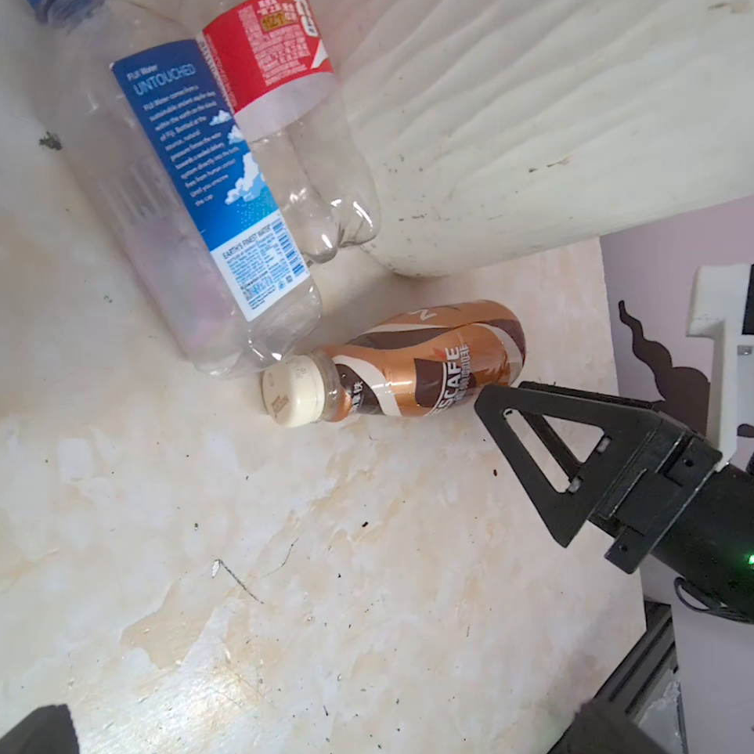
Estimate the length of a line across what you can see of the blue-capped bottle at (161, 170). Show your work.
Physical span ≈ 6.6 cm
Edges: (94, 205), (239, 130)
Span in pixels = √((239 - 94)² + (205 - 130)²) = 163 px
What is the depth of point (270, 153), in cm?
23.5
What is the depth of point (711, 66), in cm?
17.3
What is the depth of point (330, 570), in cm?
29.2
